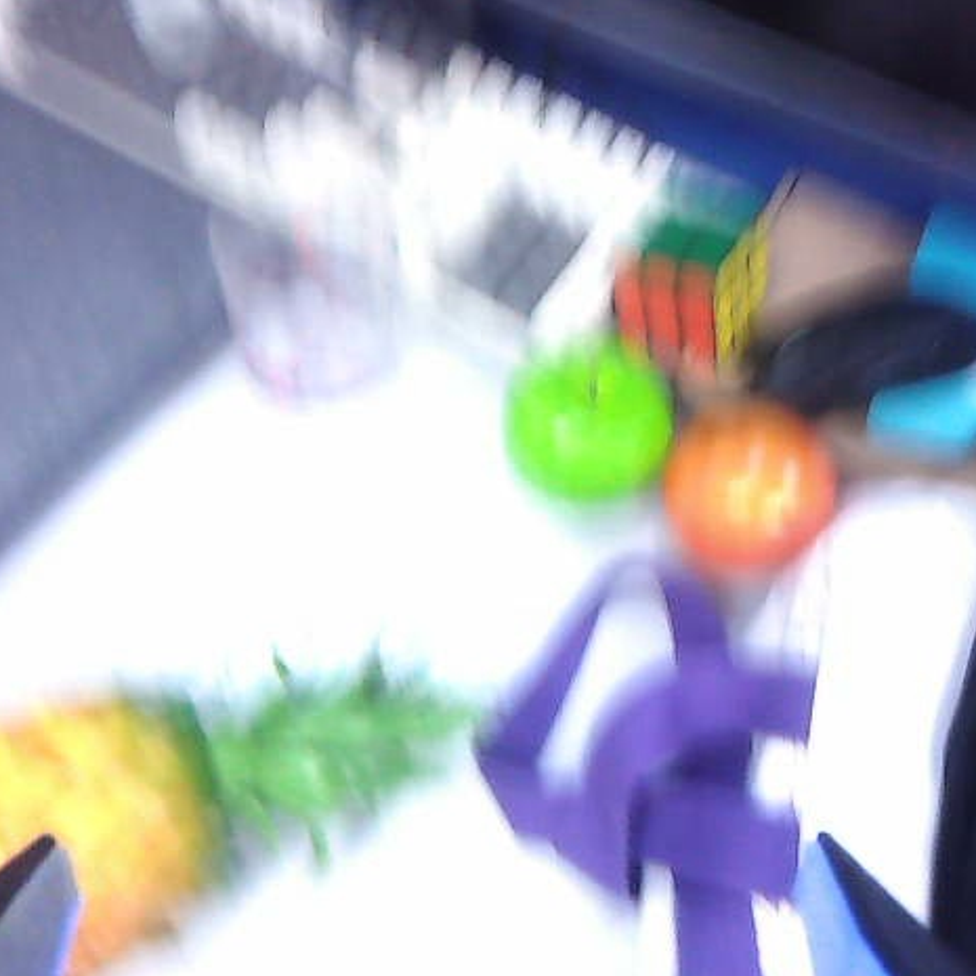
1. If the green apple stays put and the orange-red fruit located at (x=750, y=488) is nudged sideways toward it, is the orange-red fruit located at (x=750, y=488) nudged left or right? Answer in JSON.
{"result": "left"}
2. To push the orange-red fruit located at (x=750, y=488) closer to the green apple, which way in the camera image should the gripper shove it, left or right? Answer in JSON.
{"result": "left"}
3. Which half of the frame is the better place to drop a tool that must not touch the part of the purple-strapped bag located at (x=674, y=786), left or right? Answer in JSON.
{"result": "left"}
